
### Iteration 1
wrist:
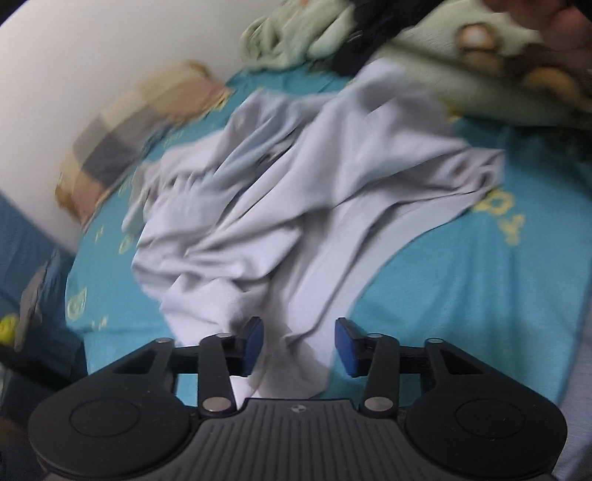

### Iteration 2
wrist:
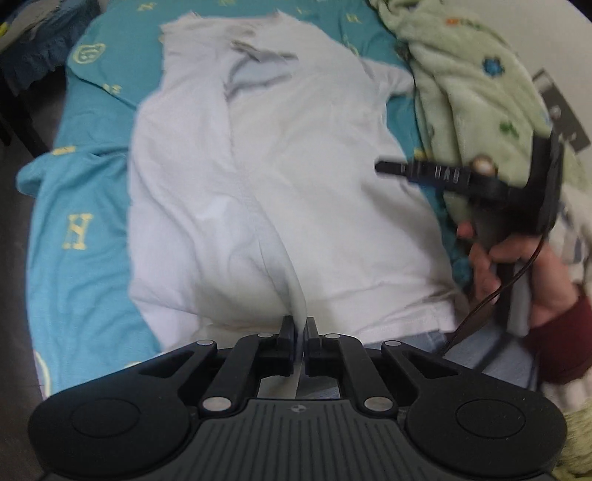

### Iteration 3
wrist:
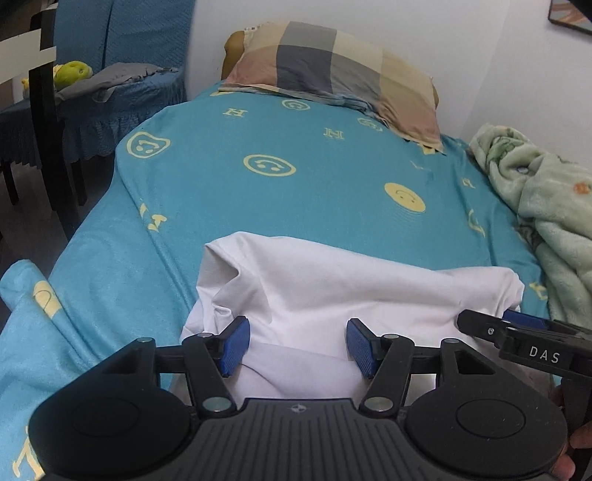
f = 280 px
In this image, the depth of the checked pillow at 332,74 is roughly 0.686 m.
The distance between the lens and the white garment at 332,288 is 0.168 m.
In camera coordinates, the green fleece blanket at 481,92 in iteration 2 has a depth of 0.333 m.
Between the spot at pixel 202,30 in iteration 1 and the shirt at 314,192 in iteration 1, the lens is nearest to the shirt at 314,192 in iteration 1.
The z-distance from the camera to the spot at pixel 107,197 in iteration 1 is 0.700 m.
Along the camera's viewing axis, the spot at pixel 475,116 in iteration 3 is 0.973 m out.
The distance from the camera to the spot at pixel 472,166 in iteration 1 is 0.193 m.
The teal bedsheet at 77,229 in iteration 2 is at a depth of 0.247 m.
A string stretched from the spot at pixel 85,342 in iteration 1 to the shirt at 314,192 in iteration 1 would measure 0.435 m.
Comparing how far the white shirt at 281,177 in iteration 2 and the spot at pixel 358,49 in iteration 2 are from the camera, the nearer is the white shirt at 281,177 in iteration 2.
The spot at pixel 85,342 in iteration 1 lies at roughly 0.337 m from the camera.
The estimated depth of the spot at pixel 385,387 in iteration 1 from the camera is 0.068 m.
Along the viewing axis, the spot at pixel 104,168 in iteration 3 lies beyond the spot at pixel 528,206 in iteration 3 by 0.480 m.
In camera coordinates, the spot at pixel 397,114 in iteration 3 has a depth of 0.728 m.
